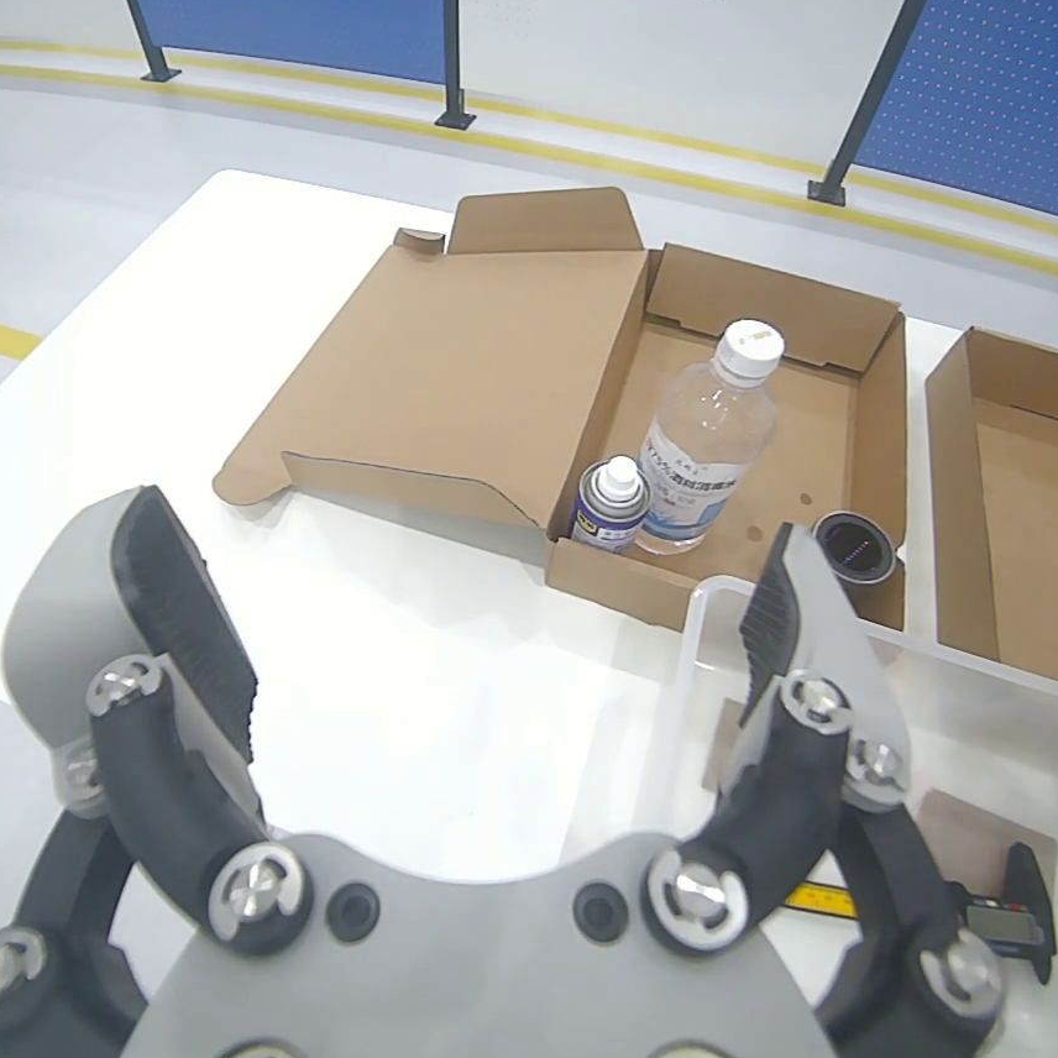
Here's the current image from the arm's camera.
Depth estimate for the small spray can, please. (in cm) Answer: The camera is 34.3 centimeters from the small spray can.
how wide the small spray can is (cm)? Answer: Looks like 4.1 centimeters.
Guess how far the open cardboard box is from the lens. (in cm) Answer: About 49.6 centimeters from the camera.
